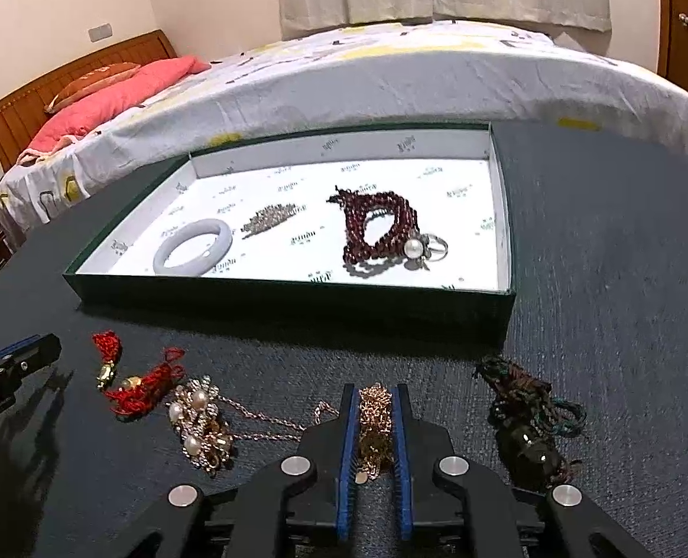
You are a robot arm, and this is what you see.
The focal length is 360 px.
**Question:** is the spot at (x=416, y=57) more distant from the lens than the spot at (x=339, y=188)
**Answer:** Yes.

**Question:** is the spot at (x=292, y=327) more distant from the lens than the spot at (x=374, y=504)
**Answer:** Yes.

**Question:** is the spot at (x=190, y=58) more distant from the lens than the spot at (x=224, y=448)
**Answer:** Yes.

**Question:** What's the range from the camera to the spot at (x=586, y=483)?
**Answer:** 9.8 cm.

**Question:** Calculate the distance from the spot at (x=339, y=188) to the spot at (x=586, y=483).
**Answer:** 26.6 cm.

